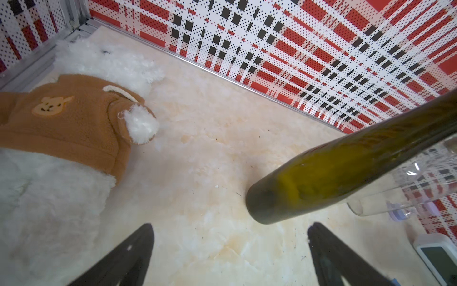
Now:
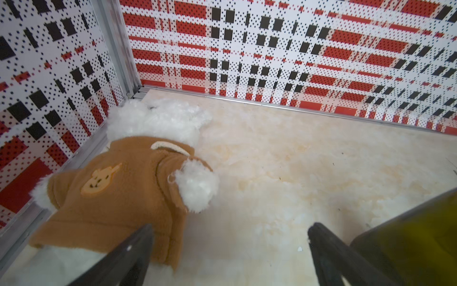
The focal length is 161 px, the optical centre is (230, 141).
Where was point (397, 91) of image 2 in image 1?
[321, 93]
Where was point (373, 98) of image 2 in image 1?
[305, 94]
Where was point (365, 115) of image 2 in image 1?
[297, 106]
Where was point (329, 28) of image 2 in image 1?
[283, 24]
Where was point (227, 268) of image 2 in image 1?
[160, 191]
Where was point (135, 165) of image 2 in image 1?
[88, 100]
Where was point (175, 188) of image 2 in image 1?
[123, 123]
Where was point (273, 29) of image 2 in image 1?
[238, 7]
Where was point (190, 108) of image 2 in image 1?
[144, 61]
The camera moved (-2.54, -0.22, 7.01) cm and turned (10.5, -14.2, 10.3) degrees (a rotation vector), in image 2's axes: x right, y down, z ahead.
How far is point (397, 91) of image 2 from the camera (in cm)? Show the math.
In image 1: (321, 93)
Lens distortion: small
With the camera's turn undone = (321, 93) rotated by (-10.5, 14.2, -10.3) degrees = (367, 97)
Disparity in x = 367 - 397 = -30 px
Pixels from centre = 367 - 230 = 137 px
Depth = (focal length * move right - pixels from centre * move ahead) / disparity = (161 * (-2.54) - 137 * 7.01) / (-30) = (-408.94 - 960.37) / (-30) = -1369.31 / (-30) = 45.6 cm
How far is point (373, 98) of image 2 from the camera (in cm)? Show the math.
In image 1: (305, 94)
Lens distortion: small
With the camera's turn undone = (305, 94) rotated by (-10.5, 14.2, -10.3) degrees = (347, 102)
Disparity in x = 347 - 373 = -26 px
Pixels from centre = 347 - 230 = 117 px
Depth = (focal length * move right - pixels from centre * move ahead) / disparity = (161 * (-2.54) - 117 * 7.01) / (-26) = (-408.94 - 820.17) / (-26) = -1229.11 / (-26) = 47.3 cm
